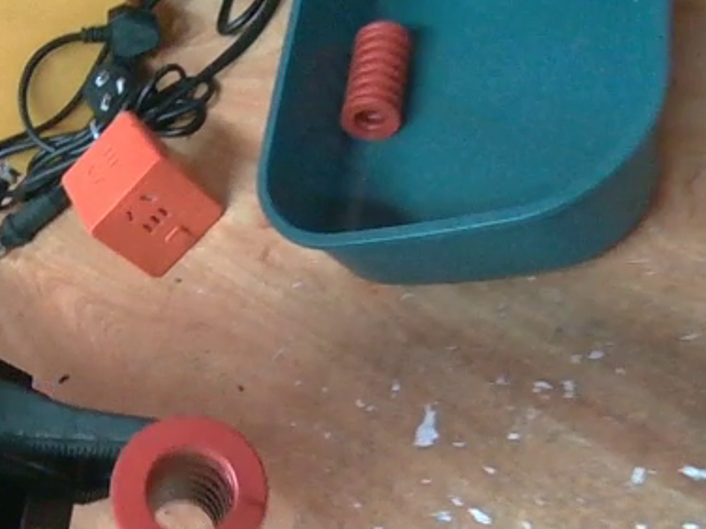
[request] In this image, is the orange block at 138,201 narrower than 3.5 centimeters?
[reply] nope
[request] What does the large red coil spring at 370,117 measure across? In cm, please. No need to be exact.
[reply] 3 centimeters
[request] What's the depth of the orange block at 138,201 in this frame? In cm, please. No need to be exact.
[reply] 40 centimeters
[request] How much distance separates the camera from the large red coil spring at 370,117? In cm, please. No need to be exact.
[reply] 38 centimeters
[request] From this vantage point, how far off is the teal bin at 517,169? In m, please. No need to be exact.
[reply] 0.33 meters
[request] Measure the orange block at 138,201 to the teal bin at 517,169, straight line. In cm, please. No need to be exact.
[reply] 20 centimeters
